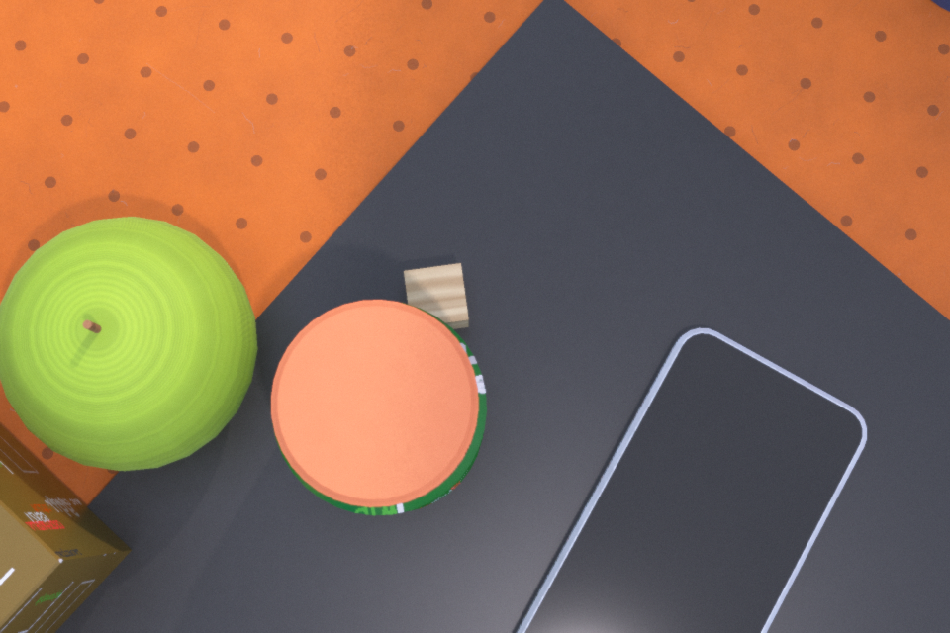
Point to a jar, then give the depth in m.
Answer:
(379, 407), 0.359 m

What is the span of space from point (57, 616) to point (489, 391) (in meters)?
0.157

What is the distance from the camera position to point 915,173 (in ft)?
1.551

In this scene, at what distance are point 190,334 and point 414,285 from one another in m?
0.082

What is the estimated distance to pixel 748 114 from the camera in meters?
0.475

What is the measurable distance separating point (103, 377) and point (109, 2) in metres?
0.160

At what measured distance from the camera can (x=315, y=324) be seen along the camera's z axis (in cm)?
36.2

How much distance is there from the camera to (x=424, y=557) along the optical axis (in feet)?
1.482

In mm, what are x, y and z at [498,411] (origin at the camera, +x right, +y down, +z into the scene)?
(8, 32, 458)

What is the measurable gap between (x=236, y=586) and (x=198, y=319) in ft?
0.338

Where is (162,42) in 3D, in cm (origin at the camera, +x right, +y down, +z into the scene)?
(-11.0, -9.7, 47.8)

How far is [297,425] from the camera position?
0.358m

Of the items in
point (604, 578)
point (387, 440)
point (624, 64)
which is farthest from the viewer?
point (624, 64)

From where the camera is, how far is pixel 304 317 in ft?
1.516

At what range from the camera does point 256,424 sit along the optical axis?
457 millimetres

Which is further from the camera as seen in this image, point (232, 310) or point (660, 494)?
point (660, 494)

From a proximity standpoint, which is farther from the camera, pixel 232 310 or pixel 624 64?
pixel 624 64

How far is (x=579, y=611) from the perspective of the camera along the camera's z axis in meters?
0.441
